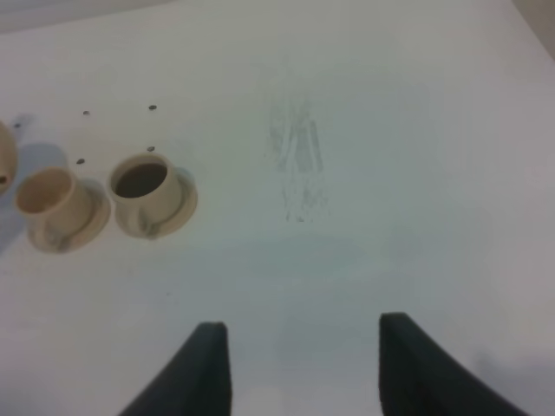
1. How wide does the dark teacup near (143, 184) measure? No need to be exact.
I'd say 6 cm.
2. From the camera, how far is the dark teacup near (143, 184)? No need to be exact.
The camera is 47 cm from the dark teacup near (143, 184).
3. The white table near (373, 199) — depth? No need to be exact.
Its depth is about 45 cm.
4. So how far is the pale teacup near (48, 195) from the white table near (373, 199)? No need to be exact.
They're about 29 cm apart.
